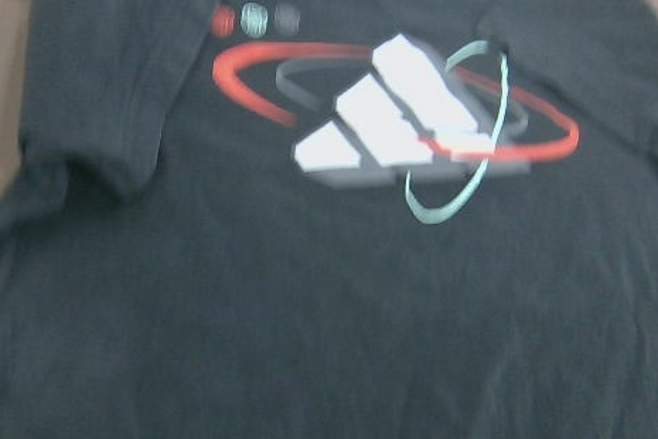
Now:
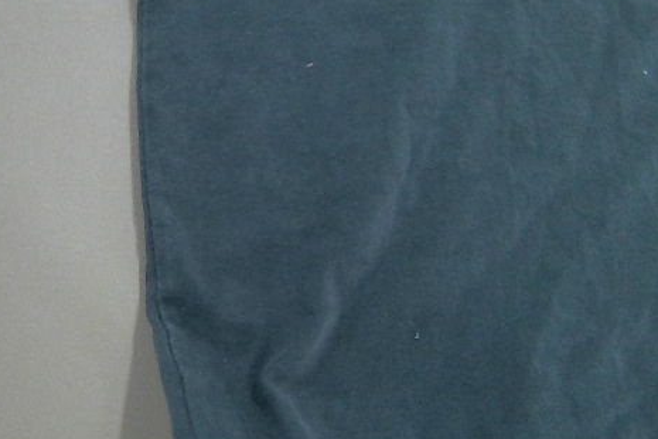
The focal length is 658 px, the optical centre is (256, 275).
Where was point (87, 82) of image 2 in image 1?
out of view
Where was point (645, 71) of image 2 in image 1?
out of view
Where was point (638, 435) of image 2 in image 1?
out of view
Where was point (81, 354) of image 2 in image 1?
out of view
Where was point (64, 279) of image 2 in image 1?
out of view
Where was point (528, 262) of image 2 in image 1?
out of view
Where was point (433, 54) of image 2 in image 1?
out of view
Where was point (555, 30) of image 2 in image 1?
out of view
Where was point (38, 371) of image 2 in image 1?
out of view
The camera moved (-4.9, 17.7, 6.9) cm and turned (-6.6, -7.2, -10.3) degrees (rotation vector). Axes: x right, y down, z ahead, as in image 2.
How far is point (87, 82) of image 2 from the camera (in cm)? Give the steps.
Match in image 1: out of view, so can't triangulate
Estimated depth: about 22.3 cm
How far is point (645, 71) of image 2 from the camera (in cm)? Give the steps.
Match in image 1: out of view, so can't triangulate
Estimated depth: about 26.6 cm
